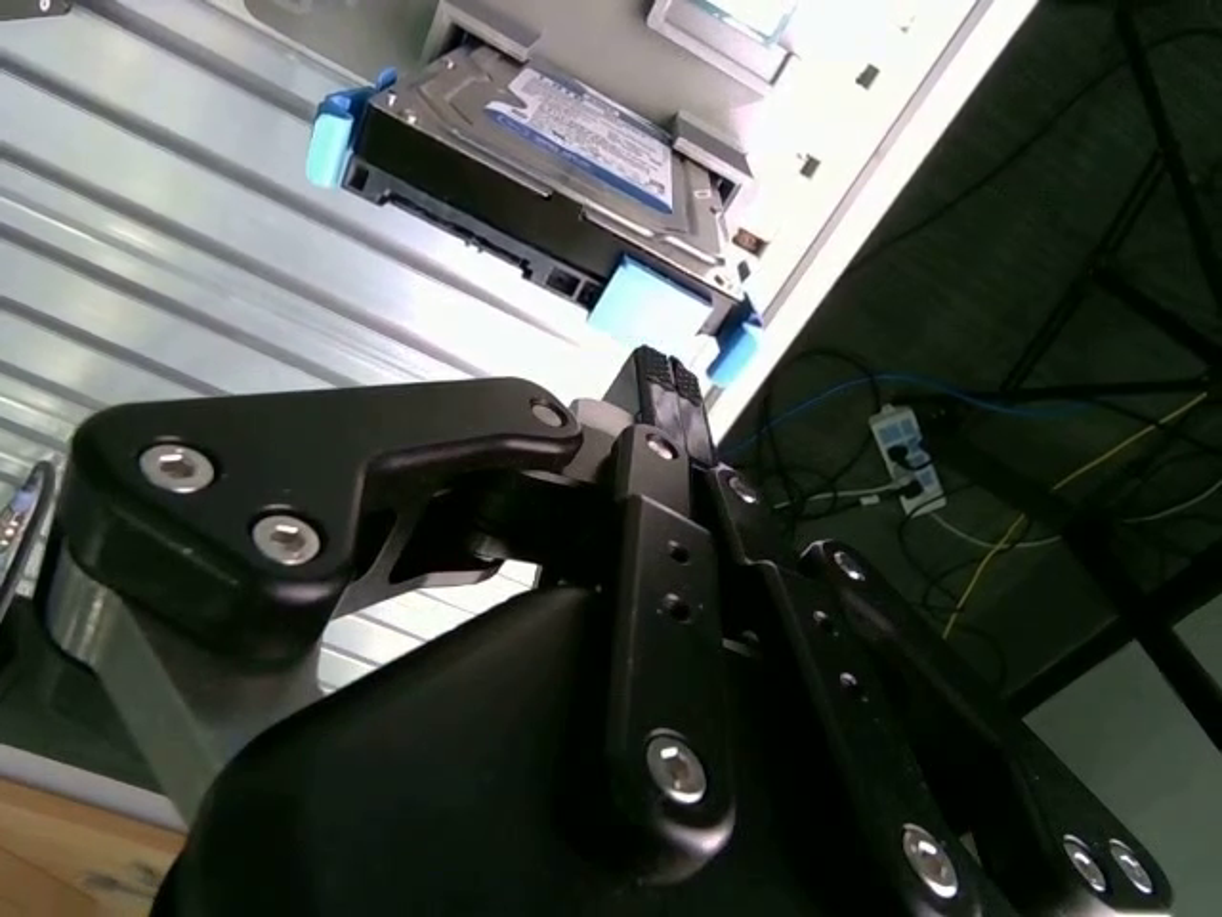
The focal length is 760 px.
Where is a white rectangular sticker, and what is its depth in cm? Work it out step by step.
Location: (566, 119)
Opposite edges: (510, 87), (673, 178)
Span in the image = √((673 - 510)² + (178 - 87)²) = 187 px
Actual span ≈ 5.9 cm
Distance = focal length · actual span / span in the image = 760 · 5.9 / 187 = 24.0 cm
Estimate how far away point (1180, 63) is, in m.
1.010
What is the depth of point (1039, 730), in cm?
165.5
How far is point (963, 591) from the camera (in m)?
1.520
